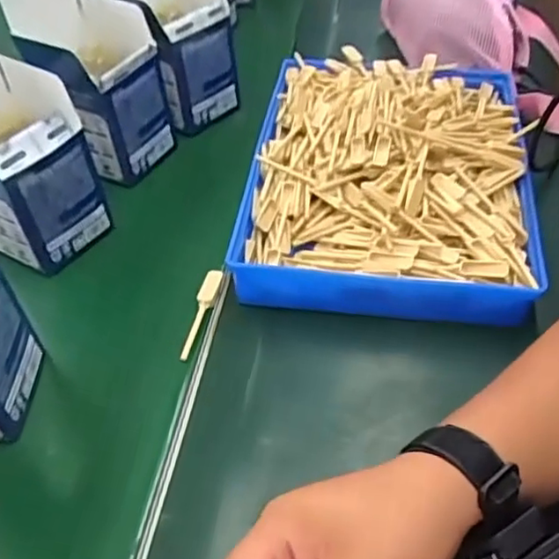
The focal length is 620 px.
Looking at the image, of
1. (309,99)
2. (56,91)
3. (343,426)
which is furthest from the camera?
(309,99)

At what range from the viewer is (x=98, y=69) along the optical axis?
0.592m

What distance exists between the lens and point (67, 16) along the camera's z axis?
591 millimetres

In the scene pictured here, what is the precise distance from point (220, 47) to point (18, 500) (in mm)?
462

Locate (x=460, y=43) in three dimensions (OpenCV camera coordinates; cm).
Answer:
(19.1, -23.9, 67.8)

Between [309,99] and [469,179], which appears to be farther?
[309,99]

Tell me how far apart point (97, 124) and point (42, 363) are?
0.745 feet

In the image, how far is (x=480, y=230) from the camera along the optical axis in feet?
1.570

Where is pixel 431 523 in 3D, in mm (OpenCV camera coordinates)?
(69, 110, 259)

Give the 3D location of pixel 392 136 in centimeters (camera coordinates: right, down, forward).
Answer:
(9.8, -11.8, 54.8)

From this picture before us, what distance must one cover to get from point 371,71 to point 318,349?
31.7cm

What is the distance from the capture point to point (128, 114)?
1.914 feet

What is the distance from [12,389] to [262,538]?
0.228 m

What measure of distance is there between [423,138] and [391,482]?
1.129ft

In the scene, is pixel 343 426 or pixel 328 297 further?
pixel 328 297

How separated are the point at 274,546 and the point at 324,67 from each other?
1.702 feet

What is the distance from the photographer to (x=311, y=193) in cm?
53.2

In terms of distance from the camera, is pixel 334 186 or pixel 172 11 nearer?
pixel 334 186

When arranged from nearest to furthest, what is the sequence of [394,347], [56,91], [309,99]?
[394,347] < [56,91] < [309,99]

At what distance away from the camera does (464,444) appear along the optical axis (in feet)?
0.938

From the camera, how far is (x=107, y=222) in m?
0.554

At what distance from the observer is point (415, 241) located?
0.479 meters

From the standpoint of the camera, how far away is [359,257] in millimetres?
487
